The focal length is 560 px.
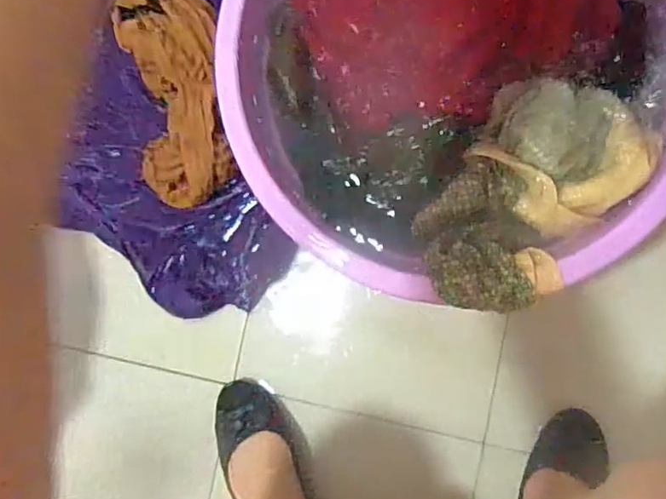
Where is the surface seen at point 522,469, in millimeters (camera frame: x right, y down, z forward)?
(198, 233, 571)

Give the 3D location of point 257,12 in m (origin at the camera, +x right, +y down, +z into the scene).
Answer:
(-0.066, -0.211, 0.513)

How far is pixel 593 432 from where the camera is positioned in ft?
1.83

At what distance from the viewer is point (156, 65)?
64.5 centimetres

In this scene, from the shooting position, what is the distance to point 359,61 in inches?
19.78

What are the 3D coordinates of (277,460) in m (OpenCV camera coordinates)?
(-0.058, 0.226, 0.620)

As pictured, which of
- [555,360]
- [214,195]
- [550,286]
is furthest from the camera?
[214,195]

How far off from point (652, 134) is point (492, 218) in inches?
5.92

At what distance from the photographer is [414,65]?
1.592 feet

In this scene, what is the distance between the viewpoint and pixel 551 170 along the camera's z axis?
0.45 m

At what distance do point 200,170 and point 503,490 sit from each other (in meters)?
0.48

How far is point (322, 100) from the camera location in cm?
51.0

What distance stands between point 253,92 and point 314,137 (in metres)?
0.07

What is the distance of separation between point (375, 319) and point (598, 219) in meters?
0.31

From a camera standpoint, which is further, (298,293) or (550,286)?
(298,293)

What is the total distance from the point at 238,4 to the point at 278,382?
0.41 metres

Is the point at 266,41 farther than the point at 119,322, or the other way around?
the point at 119,322

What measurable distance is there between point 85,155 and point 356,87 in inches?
13.71

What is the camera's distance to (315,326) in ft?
2.24

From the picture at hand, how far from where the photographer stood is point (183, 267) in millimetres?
679

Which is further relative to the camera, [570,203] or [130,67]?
[130,67]

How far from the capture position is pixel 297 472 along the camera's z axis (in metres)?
0.62

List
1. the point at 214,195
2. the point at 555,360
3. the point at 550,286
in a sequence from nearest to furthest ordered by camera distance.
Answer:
the point at 550,286, the point at 555,360, the point at 214,195
